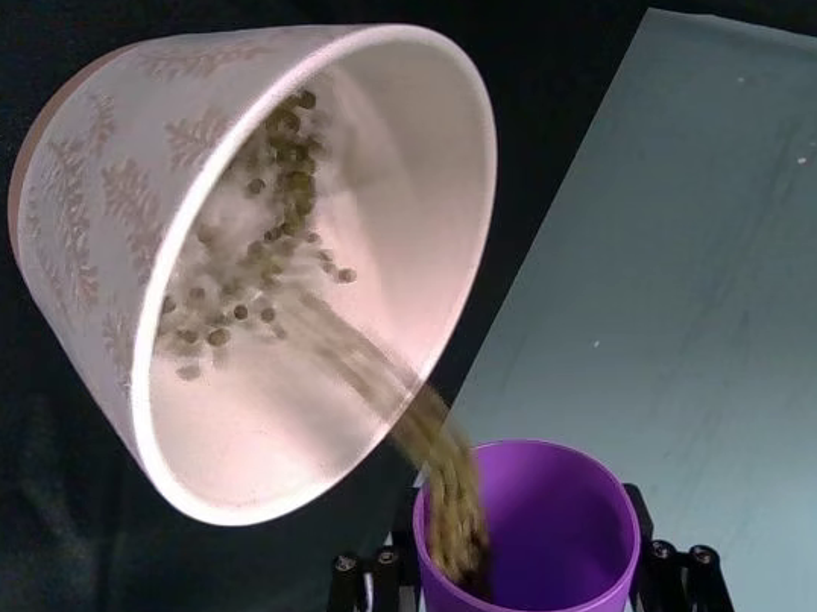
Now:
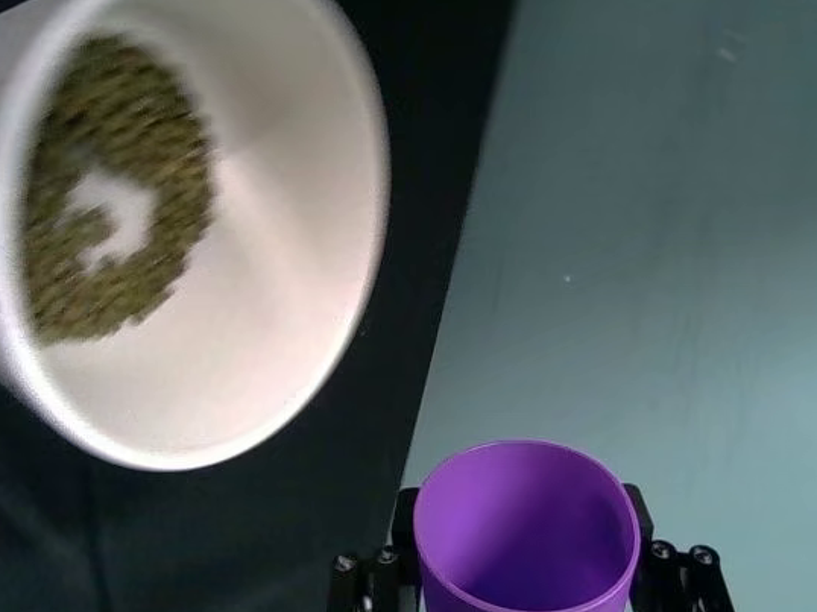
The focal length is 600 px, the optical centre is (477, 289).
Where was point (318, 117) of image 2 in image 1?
[433, 182]
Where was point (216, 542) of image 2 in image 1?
[216, 561]
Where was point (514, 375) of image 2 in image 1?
[526, 431]
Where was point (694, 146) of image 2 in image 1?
[755, 245]
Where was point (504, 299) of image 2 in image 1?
[533, 354]
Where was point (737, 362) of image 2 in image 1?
[755, 471]
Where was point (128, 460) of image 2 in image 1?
[192, 517]
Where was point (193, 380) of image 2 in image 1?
[254, 420]
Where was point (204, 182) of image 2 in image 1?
[304, 217]
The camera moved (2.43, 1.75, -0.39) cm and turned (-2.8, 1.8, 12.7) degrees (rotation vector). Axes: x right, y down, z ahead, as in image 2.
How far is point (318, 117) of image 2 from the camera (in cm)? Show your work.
In image 1: (433, 182)
Lens distortion: small
Without the rotation = (433, 182) rotated by (2.8, -1.8, -12.7) degrees = (388, 166)
Shift in x = 388 - 318 = 70 px
Pixels from centre = 388 - 477 = -89 px
Depth = (focal length × move right - pixels from centre × move ahead) / shift = (600 × 2.43 - (-89) × (-0.39)) / 70 = (1458 - 34.71) / 70 = 1423.29 / 70 = 20.3 cm
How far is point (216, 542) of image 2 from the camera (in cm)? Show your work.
In image 1: (216, 561)
Lens distortion: small
Without the rotation = (216, 561) rotated by (2.8, -1.8, -12.7) degrees = (262, 581)
Shift in x = 262 - 216 = 46 px
Pixels from centre = 262 - 477 = -215 px
Depth = (focal length × move right - pixels from centre × move ahead) / shift = (600 × 2.43 - (-215) × (-0.39)) / 46 = (1458 - 83.85) / 46 = 1374.15 / 46 = 29.9 cm
